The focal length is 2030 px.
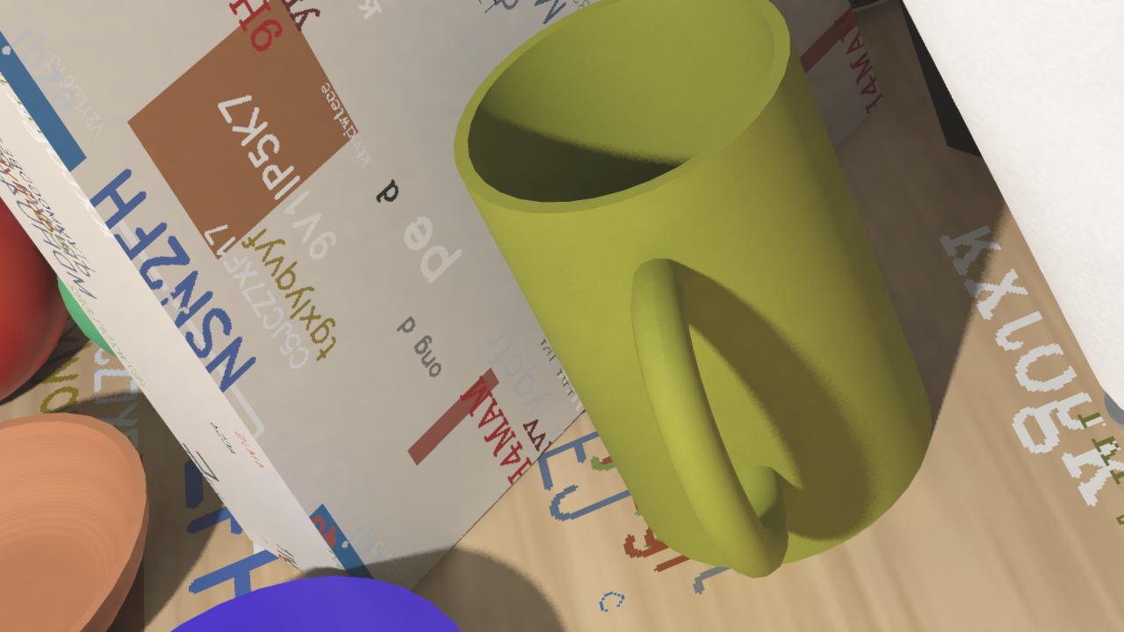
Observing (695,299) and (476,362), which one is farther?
(476,362)

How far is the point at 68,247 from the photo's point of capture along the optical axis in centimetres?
41.5

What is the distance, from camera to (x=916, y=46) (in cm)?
48.3

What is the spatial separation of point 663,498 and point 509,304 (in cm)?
6.3

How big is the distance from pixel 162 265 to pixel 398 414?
73mm

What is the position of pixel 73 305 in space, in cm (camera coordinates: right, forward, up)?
(-12.9, 53.3, 0.3)

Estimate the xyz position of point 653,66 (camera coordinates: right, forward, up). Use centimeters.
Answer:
(1.9, 42.1, 5.2)

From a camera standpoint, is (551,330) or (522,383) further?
(522,383)

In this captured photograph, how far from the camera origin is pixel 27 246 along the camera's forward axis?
0.551 m

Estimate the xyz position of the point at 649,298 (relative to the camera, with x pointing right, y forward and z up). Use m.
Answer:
(0.016, 0.360, 0.003)

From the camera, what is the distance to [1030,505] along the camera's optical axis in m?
0.412

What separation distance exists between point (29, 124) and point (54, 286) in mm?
196

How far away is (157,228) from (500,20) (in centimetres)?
9.1

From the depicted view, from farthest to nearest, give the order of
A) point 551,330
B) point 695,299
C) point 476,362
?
point 476,362, point 551,330, point 695,299

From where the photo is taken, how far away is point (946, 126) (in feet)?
1.631

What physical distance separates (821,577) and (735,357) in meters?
0.059

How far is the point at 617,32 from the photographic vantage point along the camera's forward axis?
416 millimetres

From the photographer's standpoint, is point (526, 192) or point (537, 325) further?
point (537, 325)

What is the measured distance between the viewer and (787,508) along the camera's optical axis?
41.4 centimetres

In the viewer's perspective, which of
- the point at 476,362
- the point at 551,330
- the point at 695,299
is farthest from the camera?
the point at 476,362

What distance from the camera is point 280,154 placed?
40.5 centimetres

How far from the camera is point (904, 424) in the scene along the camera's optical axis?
42.2 centimetres

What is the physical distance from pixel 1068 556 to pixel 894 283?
0.097 metres
